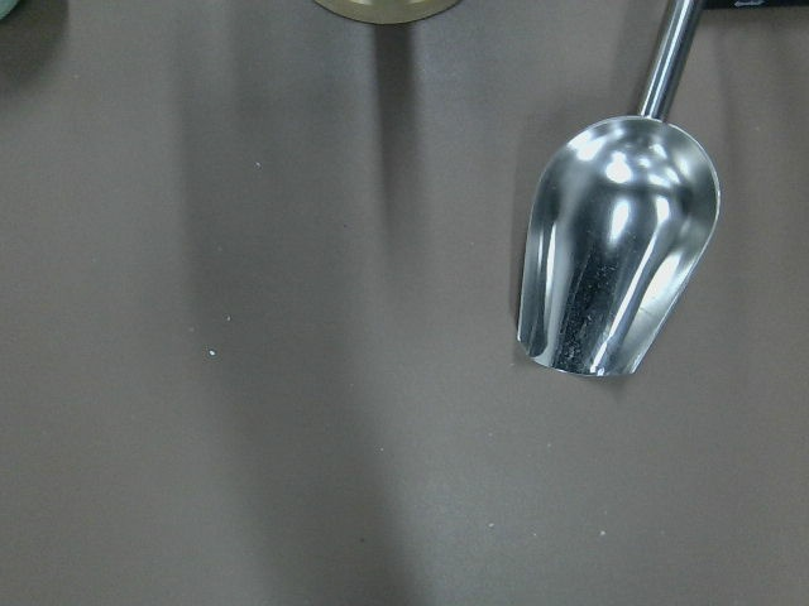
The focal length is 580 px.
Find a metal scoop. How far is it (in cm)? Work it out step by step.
Pixel: (618, 251)
Endpoints: (559, 149), (714, 230)
Span in the image = √((714 − 559)² + (230 − 149)²) = 175 px
Physical span ≈ 9.2 cm
Depth = focal length × physical span ÷ span in the image = 580 × 9.2 ÷ 175 = 30.5 cm
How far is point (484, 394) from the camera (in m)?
0.350
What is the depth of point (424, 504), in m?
0.353
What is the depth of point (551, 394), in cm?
34.8
